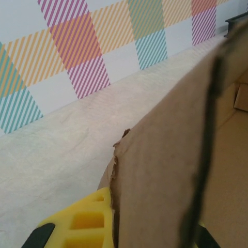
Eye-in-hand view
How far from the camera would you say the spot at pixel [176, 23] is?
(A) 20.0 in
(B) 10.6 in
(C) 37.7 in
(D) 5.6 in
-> (A)
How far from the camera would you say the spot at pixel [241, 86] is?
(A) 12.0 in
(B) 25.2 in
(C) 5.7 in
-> (A)
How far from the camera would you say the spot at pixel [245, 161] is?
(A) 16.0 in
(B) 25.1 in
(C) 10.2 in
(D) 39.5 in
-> (C)
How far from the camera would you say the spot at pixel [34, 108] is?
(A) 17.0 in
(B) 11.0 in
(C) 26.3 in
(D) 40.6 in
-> (A)
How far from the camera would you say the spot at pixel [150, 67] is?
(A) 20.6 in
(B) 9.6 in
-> (A)
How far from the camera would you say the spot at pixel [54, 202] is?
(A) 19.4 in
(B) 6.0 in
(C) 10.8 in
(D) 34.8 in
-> (C)
